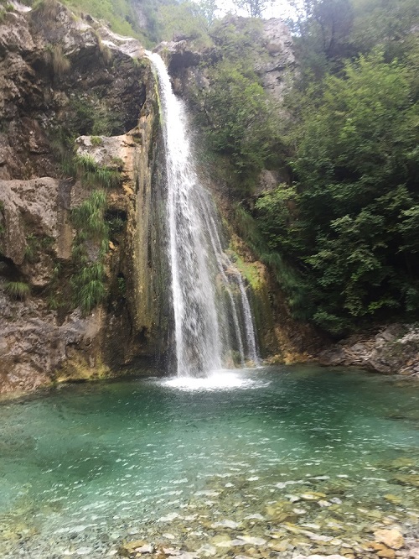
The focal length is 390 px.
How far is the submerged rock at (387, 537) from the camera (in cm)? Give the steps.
Opposite edges: (374, 539), (404, 539)
Real span ≈ 24.3 cm
Span in the image = 404 − 374 = 30 px
Depth = focal length × real span ÷ span in the image = 390 × 24.3 ÷ 30 = 315.9 cm
